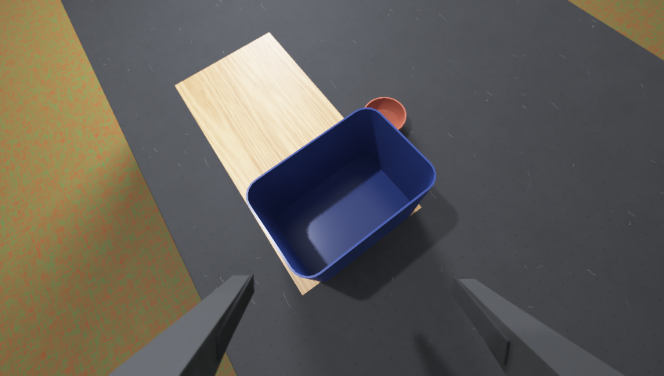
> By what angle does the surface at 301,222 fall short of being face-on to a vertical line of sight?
around 0°
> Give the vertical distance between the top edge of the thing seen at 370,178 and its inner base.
around 122 mm
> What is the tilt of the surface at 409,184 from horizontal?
around 90°
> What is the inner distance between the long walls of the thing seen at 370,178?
around 120 mm
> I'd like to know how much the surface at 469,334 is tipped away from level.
around 0°
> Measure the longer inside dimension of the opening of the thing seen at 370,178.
around 179 mm
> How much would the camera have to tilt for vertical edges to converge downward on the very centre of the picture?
around 21°
